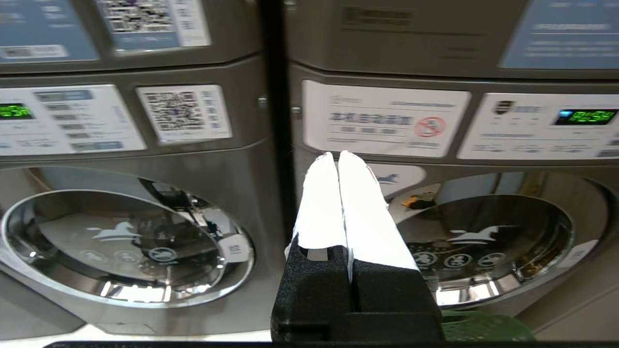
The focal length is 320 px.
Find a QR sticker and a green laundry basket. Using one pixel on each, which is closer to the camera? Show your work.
QR sticker: pixel (134, 16), depth ≈ 31.1 cm
Green laundry basket: pixel (471, 326), depth ≈ 78.8 cm
Depths: 31.1 < 78.8
Closer: QR sticker
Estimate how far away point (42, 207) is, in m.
0.54
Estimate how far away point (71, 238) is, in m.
0.62
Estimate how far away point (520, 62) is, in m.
0.32
